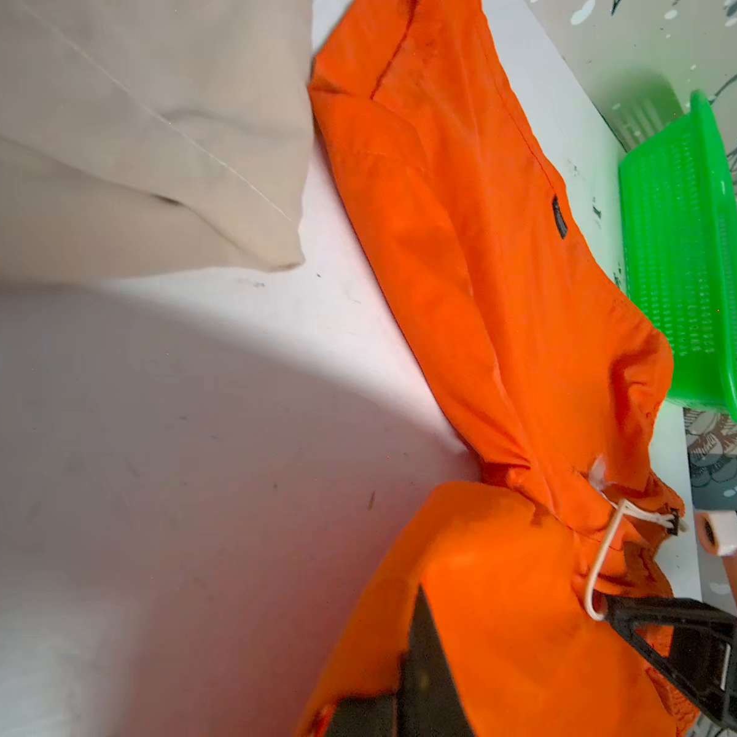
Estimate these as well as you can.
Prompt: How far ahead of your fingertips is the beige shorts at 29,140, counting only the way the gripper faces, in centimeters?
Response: Approx. 4.4 cm.

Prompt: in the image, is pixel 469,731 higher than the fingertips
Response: No.

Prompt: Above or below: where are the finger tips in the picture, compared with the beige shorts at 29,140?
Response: In the picture, the finger tips are below the beige shorts at 29,140.

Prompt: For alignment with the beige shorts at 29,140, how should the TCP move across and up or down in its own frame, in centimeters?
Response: Needs 8.1 cm to the left and 8.7 cm up to point at the beige shorts at 29,140.

